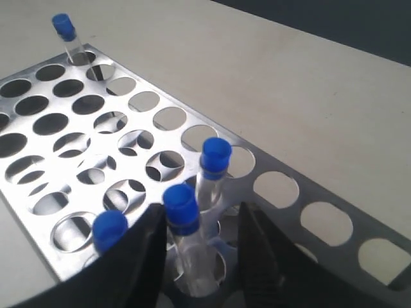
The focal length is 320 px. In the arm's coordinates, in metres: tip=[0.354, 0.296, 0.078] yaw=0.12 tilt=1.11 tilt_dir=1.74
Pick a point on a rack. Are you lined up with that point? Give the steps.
Rack: at (298, 202)
Where the gripper would land, going straight down: (203, 224)
Error right in the picture ≈ 0.042 m
Error up in the picture ≈ 0.020 m
Picture right, in the arm's axes = (cos(yaw), sin(yaw)) = (cos(0.12), sin(0.12)) = (0.993, 0.120)
Picture up, in the arm's axes = (-sin(yaw), cos(yaw)) = (-0.120, 0.993)
Move = error right × picture right + error up × picture up = 0.042 × (0.993, 0.120) + 0.020 × (-0.120, 0.993) = (0.039, 0.025) m
Goal = tip + move = (0.354, 0.296) + (0.039, 0.025) = (0.393, 0.321) m
Distance to move = √(0.039² + 0.025²) = 0.046 m
Lined up (within 0.02 m)? 0.046 ≥ 0.02, so no
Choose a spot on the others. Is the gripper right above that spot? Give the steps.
Others: at (109, 231)
Where the gripper would land, going straight down: (203, 224)
Error right in the picture ≈ -0.029 m
Error up in the picture ≈ -0.011 m
Picture right, in the arm's axes = (cos(yaw), sin(yaw)) = (cos(0.12), sin(0.12)) = (0.993, 0.120)
Picture up, in the arm's axes = (-sin(yaw), cos(yaw)) = (-0.120, 0.993)
Move = error right × picture right + error up × picture up = -0.029 × (0.993, 0.120) + (-0.011) × (-0.120, 0.993) = (-0.027, -0.014) m
Goal = tip + move = (0.354, 0.296) + (-0.027, -0.014) = (0.327, 0.282) m
Distance to move = √((-0.027)² + (-0.014)²) = 0.030 m
Lined up (within 0.02 m)? 0.030 ≥ 0.02, so no
